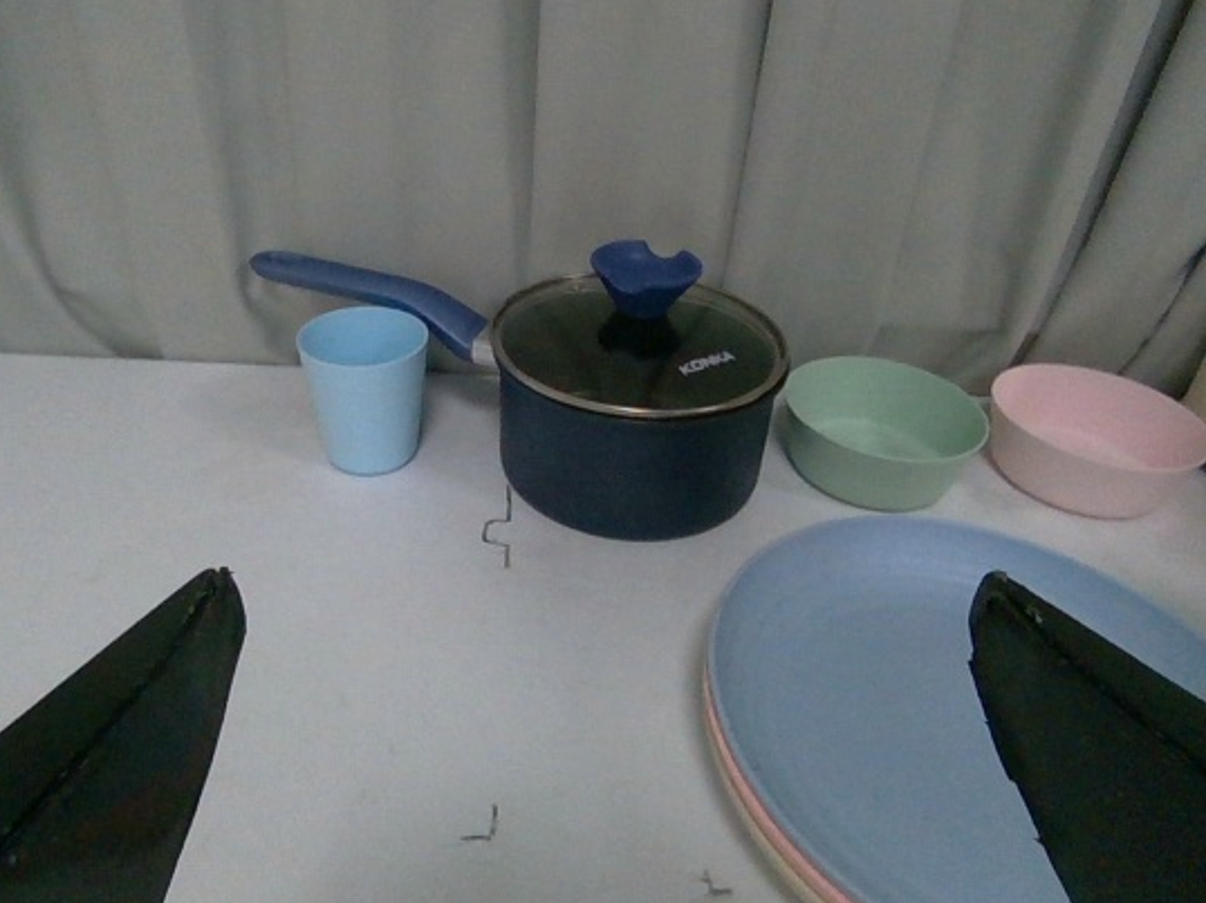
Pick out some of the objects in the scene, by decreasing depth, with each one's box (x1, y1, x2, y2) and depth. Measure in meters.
- green bowl: [782, 356, 989, 511]; 0.591 m
- light blue cup: [296, 307, 428, 475]; 0.521 m
- dark blue saucepan: [251, 240, 789, 540]; 0.465 m

